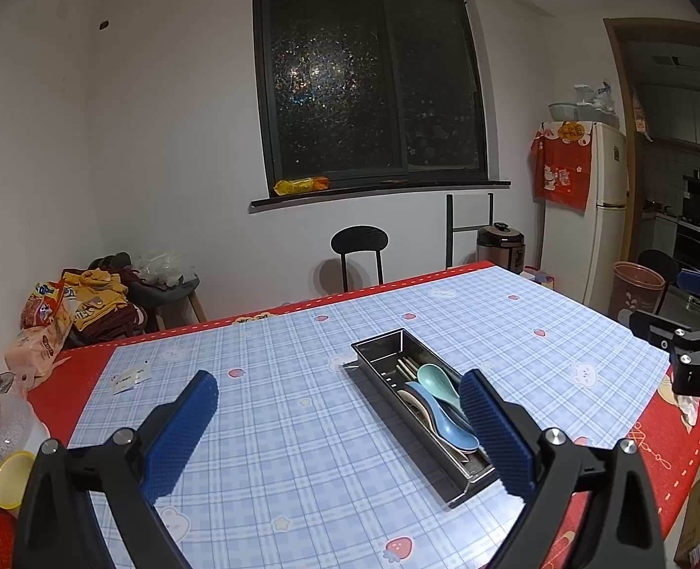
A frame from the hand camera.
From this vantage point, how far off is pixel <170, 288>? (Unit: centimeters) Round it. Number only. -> 100
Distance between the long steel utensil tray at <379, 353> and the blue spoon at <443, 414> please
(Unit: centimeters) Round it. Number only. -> 17
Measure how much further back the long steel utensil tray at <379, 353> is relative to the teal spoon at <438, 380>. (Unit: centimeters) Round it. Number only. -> 10
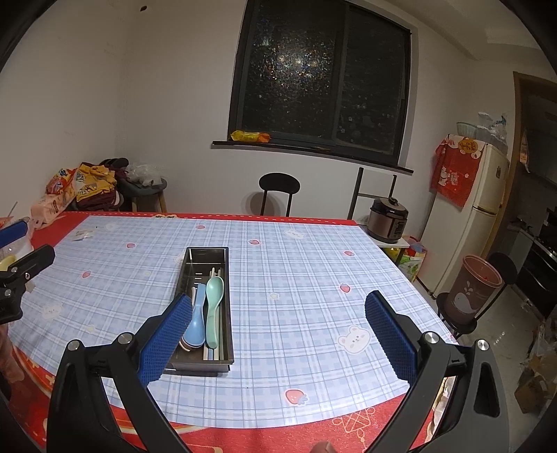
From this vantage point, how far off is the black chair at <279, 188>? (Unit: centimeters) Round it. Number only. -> 127
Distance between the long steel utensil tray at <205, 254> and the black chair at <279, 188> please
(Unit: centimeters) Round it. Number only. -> 87
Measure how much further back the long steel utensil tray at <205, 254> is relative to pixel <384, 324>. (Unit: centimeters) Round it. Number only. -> 39
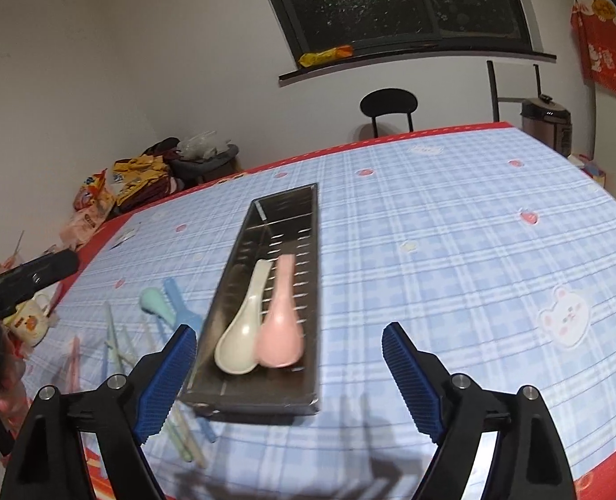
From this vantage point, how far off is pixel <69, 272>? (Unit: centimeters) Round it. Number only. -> 13
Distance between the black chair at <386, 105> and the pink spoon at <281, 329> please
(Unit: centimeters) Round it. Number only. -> 105
